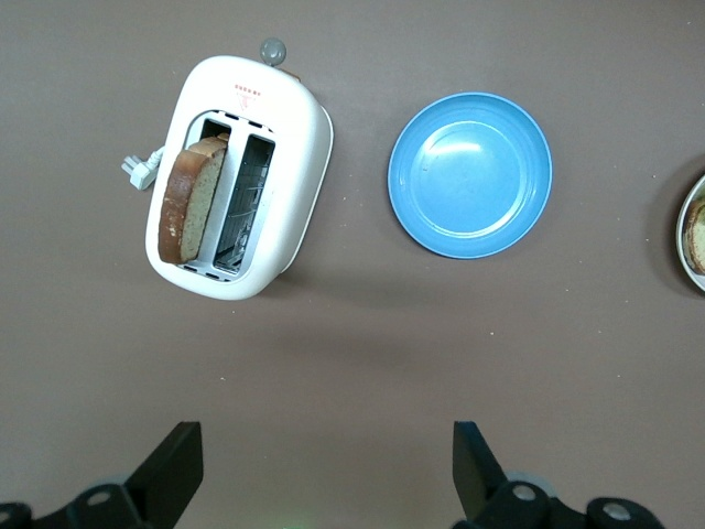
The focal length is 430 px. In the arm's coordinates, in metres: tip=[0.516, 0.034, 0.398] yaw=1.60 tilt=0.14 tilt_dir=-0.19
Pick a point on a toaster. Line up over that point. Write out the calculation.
Toaster: pixel (288, 132)
Going straight down, the gripper lands at: (357, 245)
Gap right in the image ≈ -0.055 m
Gap up in the image ≈ 0.132 m
Image right, in the arm's axes = (cos(yaw), sin(yaw)) = (cos(1.60), sin(1.60)) = (-0.029, 1.000)
Image up, in the arm's axes = (-sin(yaw), cos(yaw)) = (-1.000, -0.029)
Move = gap right × image right + gap up × image up = -0.055 × (-0.029, 1.000) + 0.132 × (-1.000, -0.029) = (-0.130, -0.059) m
Goal = tip + move = (0.516, 0.034) + (-0.130, -0.059) = (0.386, -0.025) m
Distance to move = √((-0.130)² + (-0.059)²) = 0.143 m
Lined up already (within 0.02 m)? 0.143 ≥ 0.02, so no
